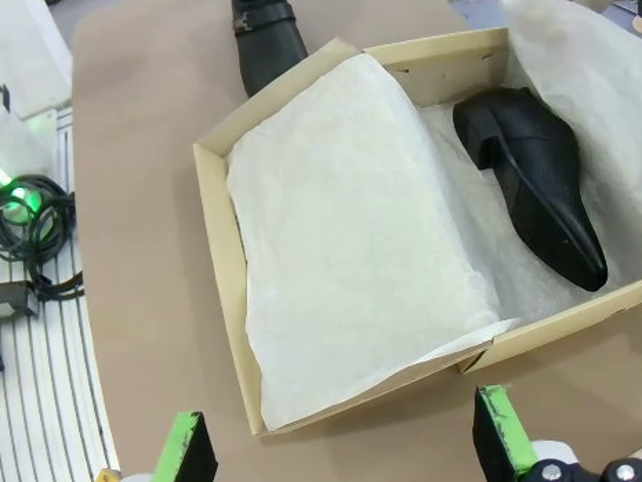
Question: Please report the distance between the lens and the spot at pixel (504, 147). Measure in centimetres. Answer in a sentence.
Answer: Looking through the camera, the spot at pixel (504, 147) is about 46.5 centimetres away.

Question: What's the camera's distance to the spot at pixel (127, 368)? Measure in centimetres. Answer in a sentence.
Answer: The depth of the spot at pixel (127, 368) is 51.0 centimetres.

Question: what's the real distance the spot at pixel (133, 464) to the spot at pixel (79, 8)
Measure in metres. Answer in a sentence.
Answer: Measured point to point, the spot at pixel (133, 464) and the spot at pixel (79, 8) are 2.473 metres apart.

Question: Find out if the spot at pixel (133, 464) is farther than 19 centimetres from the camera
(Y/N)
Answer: Y

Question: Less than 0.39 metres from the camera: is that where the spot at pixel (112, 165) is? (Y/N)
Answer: N

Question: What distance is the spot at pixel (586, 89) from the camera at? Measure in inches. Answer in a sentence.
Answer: In this image, the depth of the spot at pixel (586, 89) is roughly 16.8 inches.

